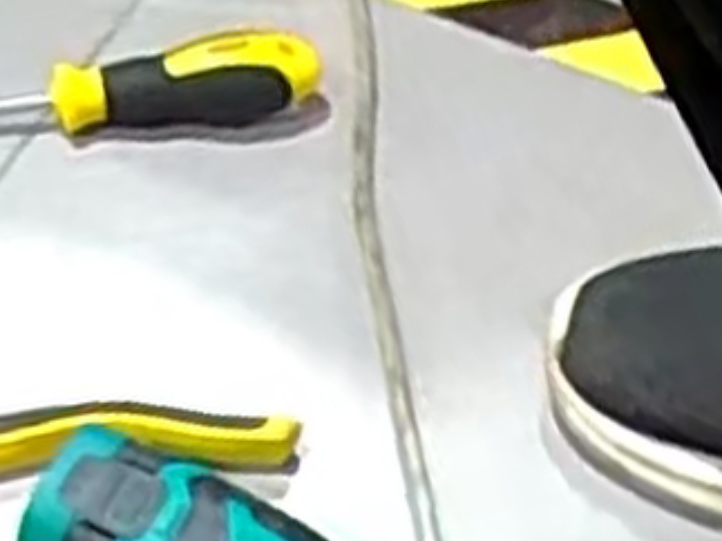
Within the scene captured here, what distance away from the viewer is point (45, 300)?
0.62m

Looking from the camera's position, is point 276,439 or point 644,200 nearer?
point 276,439

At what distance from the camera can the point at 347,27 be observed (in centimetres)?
69.5

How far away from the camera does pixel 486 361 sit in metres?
0.60

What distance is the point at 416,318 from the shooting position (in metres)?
0.61

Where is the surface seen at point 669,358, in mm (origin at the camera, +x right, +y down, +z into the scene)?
(100, 29, 566)

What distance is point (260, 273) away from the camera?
643mm

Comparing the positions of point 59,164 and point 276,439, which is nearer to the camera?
point 276,439

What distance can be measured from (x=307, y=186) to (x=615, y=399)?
0.16 m

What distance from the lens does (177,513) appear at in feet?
1.64

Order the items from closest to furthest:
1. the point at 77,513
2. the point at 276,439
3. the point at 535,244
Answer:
1. the point at 77,513
2. the point at 276,439
3. the point at 535,244

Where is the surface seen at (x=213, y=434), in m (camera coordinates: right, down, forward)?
(-0.048, 0.053, 0.557)

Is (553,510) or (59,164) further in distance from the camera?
(59,164)

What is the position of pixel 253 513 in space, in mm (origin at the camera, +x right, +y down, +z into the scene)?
(-31, 71, 498)

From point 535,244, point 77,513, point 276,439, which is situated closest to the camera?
point 77,513

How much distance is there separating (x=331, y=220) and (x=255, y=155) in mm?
40

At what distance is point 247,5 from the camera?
0.70m

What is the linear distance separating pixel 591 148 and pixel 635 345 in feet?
0.42

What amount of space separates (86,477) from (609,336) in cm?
18.1

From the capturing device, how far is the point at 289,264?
0.65 m

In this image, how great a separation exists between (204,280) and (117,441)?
0.13m

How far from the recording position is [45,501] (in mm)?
498

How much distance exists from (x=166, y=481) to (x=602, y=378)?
15.5cm
